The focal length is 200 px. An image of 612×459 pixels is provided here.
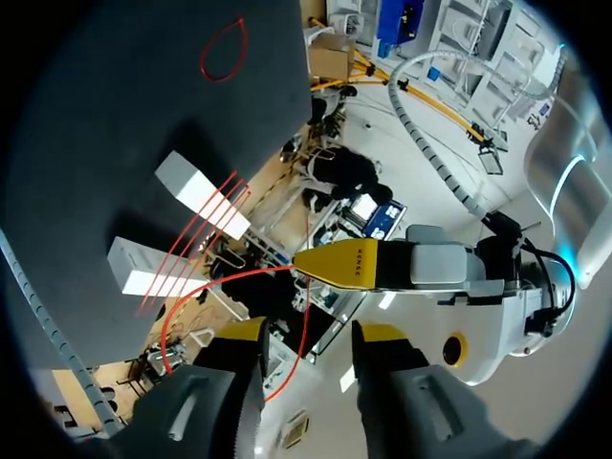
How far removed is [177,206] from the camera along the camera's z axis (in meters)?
0.40

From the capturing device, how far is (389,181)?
3341 mm

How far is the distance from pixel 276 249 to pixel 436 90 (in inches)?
83.63

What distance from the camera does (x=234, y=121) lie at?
0.40 meters

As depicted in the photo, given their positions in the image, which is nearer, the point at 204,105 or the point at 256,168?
the point at 204,105

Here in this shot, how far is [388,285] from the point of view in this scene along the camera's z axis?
3.73 inches

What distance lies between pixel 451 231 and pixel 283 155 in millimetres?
3326

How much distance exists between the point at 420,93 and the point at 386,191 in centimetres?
100.0

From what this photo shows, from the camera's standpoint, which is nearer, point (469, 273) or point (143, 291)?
point (469, 273)

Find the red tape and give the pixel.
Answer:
(304, 320)

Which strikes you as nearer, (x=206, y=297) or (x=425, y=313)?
(x=206, y=297)

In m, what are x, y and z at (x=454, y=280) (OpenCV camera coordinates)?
(0.072, 0.024, 0.081)

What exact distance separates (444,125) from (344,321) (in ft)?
19.14

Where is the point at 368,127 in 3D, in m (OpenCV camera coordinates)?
(0.824, -1.525, 2.530)

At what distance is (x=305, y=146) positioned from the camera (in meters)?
2.32

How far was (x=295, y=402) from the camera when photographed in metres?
3.73

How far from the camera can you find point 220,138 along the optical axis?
397 mm

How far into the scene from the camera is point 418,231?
0.359 ft
